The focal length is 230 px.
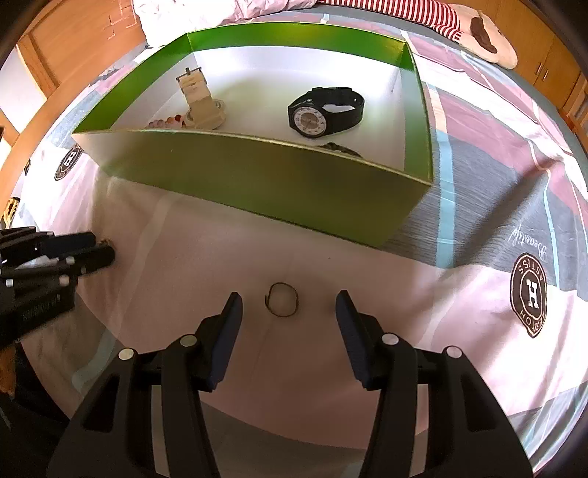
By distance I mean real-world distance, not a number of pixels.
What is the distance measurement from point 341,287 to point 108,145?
0.20 metres

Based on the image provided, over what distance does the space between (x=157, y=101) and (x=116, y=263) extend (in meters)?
0.20

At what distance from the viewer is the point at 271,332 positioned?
123 millimetres

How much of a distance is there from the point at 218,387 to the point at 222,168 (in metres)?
0.13

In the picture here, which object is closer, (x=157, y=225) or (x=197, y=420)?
(x=197, y=420)

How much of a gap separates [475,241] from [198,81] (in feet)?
0.82

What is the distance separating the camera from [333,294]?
0.425 feet

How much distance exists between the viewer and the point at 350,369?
112 millimetres

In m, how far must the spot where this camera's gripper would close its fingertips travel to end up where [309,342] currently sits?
0.03

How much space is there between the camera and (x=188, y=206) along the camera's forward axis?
0.16 meters

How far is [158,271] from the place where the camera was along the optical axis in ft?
0.46

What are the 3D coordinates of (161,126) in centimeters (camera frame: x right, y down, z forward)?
(-13.5, -11.8, 18.7)

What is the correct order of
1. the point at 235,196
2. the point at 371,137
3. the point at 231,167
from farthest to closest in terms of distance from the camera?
1. the point at 371,137
2. the point at 235,196
3. the point at 231,167

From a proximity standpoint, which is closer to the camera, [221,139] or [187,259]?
[221,139]

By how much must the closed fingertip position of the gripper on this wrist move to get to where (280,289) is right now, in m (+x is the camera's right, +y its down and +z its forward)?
(-0.007, -0.007, 0.003)

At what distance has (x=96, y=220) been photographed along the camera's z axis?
6.26 inches

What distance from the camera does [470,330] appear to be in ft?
0.37

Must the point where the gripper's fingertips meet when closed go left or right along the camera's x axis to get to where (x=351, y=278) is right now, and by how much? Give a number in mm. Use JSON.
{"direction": "right", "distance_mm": 36}

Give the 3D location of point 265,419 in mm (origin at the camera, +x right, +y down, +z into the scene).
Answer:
(-14, 106, 102)

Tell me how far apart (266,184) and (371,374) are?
3.83 inches

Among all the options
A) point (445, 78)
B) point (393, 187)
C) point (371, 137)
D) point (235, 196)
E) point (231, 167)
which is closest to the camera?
point (393, 187)

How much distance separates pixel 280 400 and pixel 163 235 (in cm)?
13.7

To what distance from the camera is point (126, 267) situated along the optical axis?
0.463ft

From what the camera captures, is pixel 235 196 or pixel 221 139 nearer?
pixel 221 139

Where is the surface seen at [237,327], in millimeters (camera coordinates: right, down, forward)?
(-26, 43, 104)

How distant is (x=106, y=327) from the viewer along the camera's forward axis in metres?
0.12

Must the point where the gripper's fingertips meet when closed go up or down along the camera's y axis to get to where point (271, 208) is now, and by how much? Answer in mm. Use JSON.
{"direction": "up", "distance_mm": 56}
